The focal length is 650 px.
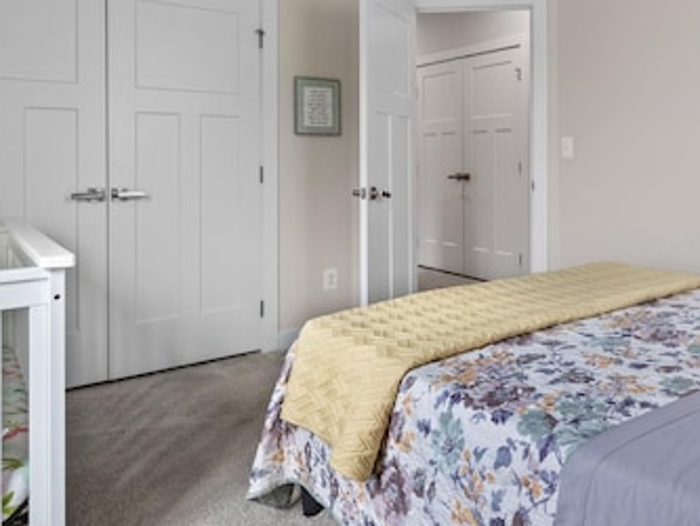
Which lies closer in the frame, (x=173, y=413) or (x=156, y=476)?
(x=156, y=476)

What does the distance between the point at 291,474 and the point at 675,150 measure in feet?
7.33

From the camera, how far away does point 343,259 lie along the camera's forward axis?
3937mm

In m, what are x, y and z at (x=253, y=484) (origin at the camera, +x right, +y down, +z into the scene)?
(-0.25, 0.61, 1.94)

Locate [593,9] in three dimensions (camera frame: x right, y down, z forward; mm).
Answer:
(1285, -1339, 3185)

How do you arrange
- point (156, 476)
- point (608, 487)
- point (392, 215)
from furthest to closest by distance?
point (392, 215) > point (156, 476) > point (608, 487)

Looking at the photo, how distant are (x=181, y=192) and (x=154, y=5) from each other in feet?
2.97

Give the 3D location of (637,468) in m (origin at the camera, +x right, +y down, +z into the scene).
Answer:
(0.45, 0.32, 0.99)

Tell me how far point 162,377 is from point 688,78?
288 centimetres

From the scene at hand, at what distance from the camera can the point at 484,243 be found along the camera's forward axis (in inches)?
214

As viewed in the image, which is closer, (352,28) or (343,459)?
(343,459)

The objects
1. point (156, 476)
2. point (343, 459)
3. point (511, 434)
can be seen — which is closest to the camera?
point (511, 434)

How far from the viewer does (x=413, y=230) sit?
3.75m

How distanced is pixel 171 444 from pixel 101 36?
1842mm

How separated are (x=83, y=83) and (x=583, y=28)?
8.10ft

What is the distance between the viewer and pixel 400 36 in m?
3.46

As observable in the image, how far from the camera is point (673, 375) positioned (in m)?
1.34

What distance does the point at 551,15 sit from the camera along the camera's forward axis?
11.2 feet

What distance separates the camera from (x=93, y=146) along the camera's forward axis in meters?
3.19

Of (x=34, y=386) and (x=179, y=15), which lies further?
(x=179, y=15)

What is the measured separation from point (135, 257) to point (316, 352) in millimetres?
1889

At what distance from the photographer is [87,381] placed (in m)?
3.31

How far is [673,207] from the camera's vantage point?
2.89 m
